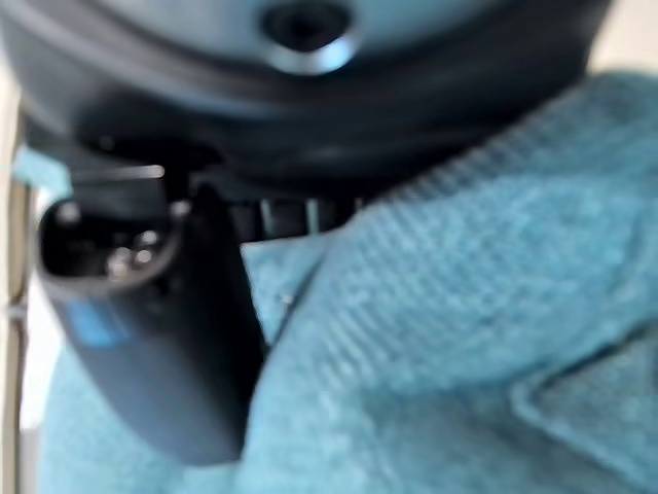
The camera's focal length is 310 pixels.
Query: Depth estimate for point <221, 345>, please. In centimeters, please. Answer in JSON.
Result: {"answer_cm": 6.8}
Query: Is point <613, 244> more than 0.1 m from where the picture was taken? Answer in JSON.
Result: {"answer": false}
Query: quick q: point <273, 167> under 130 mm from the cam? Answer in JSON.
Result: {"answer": true}
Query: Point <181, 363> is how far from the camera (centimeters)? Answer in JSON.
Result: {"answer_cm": 6.4}
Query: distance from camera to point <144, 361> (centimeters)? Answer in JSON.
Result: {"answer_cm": 6.1}
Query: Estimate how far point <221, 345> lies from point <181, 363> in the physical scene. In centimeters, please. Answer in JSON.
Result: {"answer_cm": 0.8}
